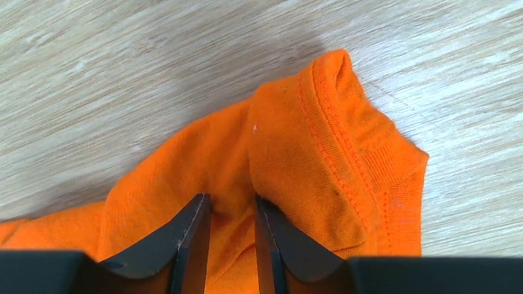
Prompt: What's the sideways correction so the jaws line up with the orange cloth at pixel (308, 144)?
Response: Right: 2.5 centimeters

